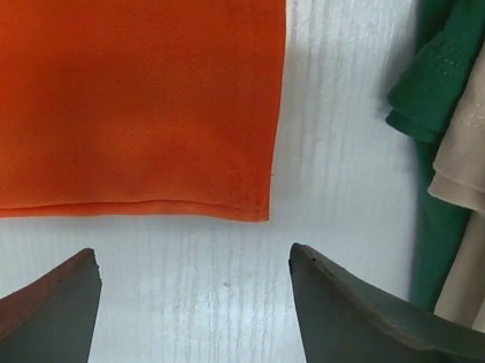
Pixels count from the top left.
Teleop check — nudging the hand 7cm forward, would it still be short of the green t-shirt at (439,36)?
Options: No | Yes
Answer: No
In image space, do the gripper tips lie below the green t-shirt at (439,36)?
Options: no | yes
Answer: yes
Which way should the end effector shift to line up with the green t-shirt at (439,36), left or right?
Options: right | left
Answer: right
